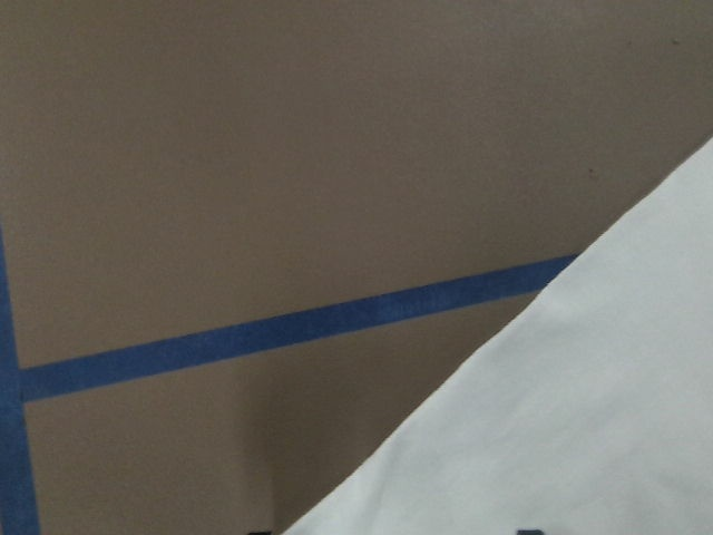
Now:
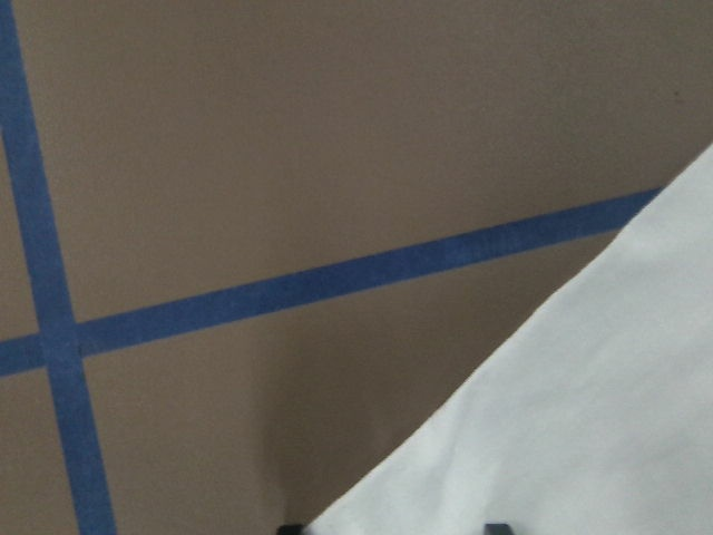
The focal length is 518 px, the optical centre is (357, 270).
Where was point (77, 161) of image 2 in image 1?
[32, 213]
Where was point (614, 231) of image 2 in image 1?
[534, 292]
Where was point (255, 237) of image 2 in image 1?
[200, 290]
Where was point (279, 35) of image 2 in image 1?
[232, 104]
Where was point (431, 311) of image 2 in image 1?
[365, 363]
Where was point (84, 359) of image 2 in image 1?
[25, 404]
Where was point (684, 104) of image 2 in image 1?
[597, 179]
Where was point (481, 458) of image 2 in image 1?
[408, 505]
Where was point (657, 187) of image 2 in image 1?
[573, 254]
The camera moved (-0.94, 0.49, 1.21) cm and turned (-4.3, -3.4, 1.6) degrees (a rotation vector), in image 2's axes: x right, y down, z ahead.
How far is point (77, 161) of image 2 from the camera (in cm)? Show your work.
Same point in image 1: (32, 213)
Lens distortion: small
Corrected for the turn = (32, 213) rotated by (4.3, 3.4, -1.6) degrees = (68, 184)
Disparity in y = 184 - 161 = 23 px
Pixels from centre = 184 - 270 = -86 px
Depth = (focal length * move down - pixels from centre * move ahead) / disparity = (518 * 0.49 - (-86) * 1.21) / 23 = (253.82 - (-104.06)) / 23 = 357.88 / 23 = 15.6 cm
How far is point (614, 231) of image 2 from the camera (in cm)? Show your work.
Same point in image 1: (534, 292)
Lens distortion: small
Corrected for the turn = (534, 292) rotated by (4.3, 3.4, -1.6) degrees = (569, 248)
Disparity in x = 569 - 614 = -45 px
Pixels from centre = 569 - 357 = 212 px
Depth = (focal length * move right - pixels from centre * move ahead) / disparity = (518 * (-0.94) - 212 * 1.21) / (-45) = (-486.92 - 256.52) / (-45) = -743.44 / (-45) = 16.5 cm
